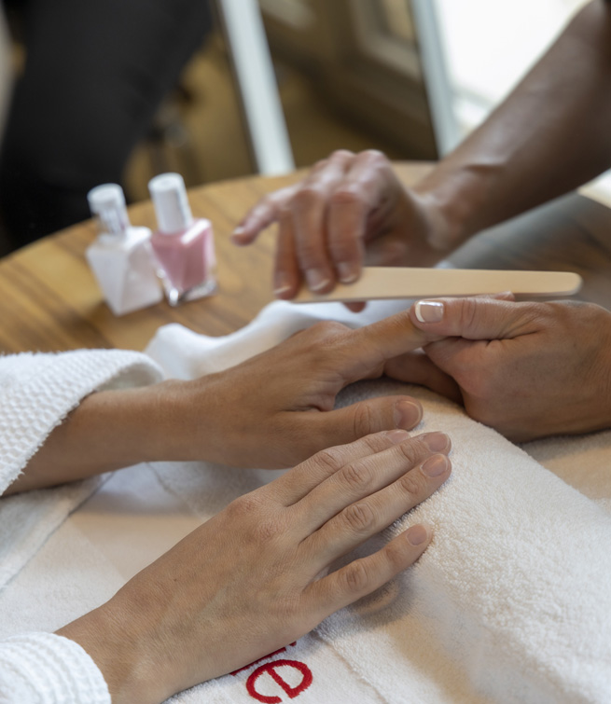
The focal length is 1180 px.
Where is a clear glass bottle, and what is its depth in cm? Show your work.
Pixel: (181, 242)
Opposite edges: (165, 173), (194, 299)
Size in the image = sqrt((194 - 165)**2 + (299 - 173)**2) = 129 px
True size ~ 7.8 cm
Distance = focal length * true size / size in the image = 1180 * 7.8 / 129 = 71.3 cm
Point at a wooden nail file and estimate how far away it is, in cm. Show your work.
Pixel: (444, 283)
Opposite edges: (298, 292), (581, 281)
Size in the image = sqrt((581 - 298)**2 + (292 - 281)**2) = 283 px
True size ~ 14.3 cm
Distance = focal length * true size / size in the image = 1180 * 14.3 / 283 = 59.6 cm
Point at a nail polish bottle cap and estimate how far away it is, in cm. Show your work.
Pixel: (170, 202)
Opposite edges: (163, 173), (177, 231)
Size in the image = sqrt((177 - 163)**2 + (231 - 173)**2) = 60 px
True size ~ 3.5 cm
Distance = focal length * true size / size in the image = 1180 * 3.5 / 60 = 68.8 cm
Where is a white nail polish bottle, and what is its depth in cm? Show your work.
Pixel: (121, 254)
Opposite edges: (103, 185), (136, 310)
Size in the image = sqrt((136 - 103)**2 + (310 - 185)**2) = 129 px
True size ~ 7.8 cm
Distance = focal length * true size / size in the image = 1180 * 7.8 / 129 = 71.3 cm
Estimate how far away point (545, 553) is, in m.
0.50
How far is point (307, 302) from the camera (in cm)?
64.6
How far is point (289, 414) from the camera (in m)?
0.57
